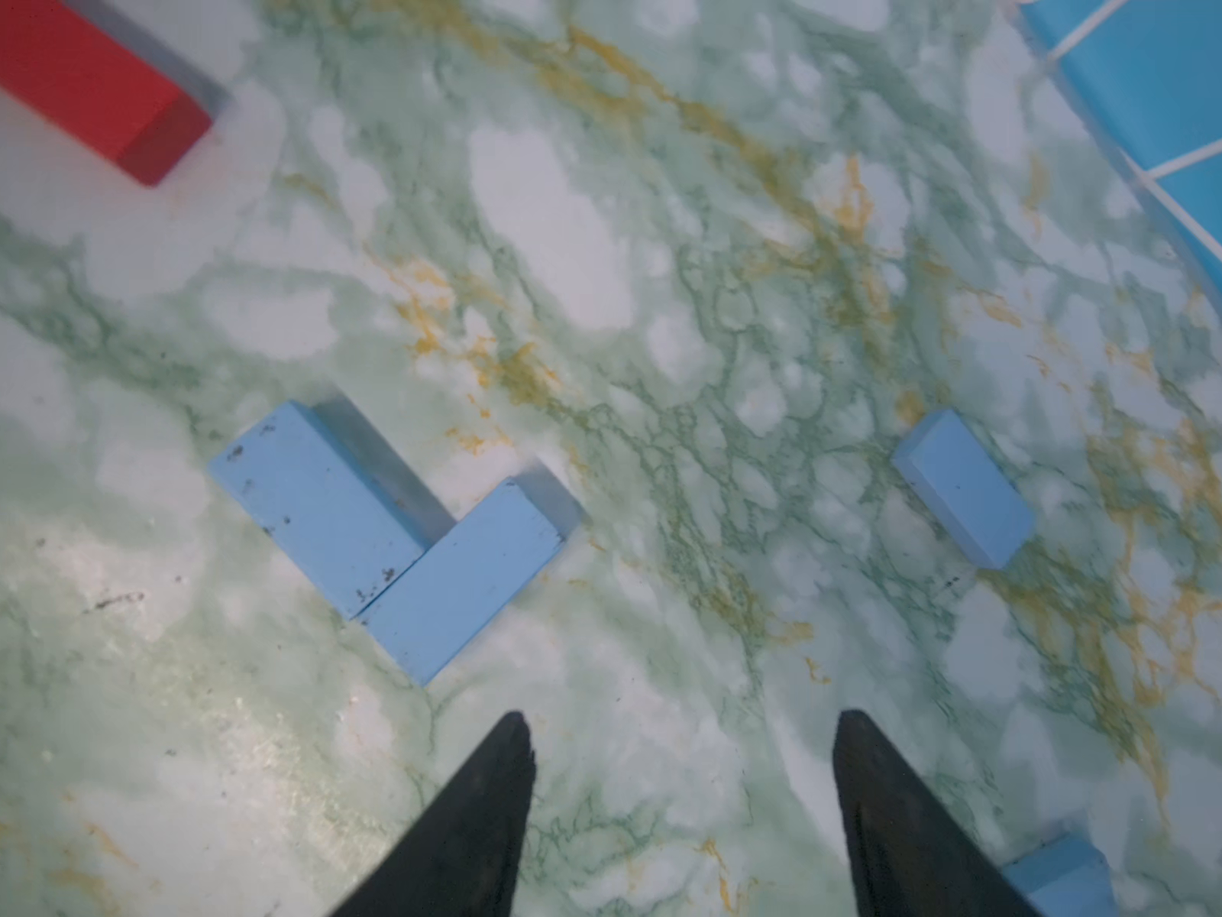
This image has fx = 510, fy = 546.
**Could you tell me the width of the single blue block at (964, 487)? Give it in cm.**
~3.4 centimeters.

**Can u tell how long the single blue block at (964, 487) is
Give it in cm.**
~6.6 centimeters.

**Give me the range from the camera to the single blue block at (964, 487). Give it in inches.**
~8.4 inches.

